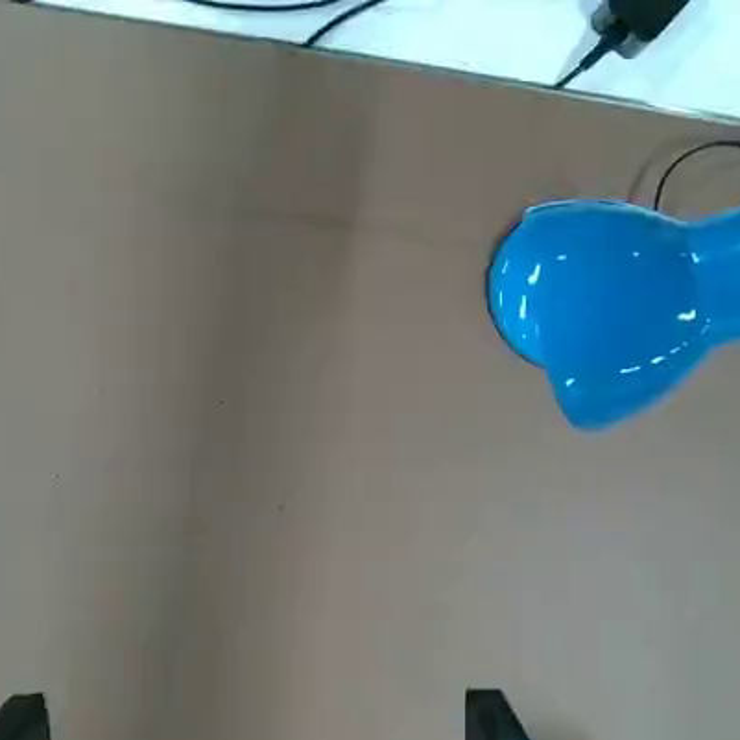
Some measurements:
What move in the plane at right angles to the fingers makes the tool tip face the blue lamp head-on? Report lengths in m.
right: 0.136m; up: 0.100m
After a 0.067m push forward along its pointing axis, is the end effector still shy of the blue lamp?
yes
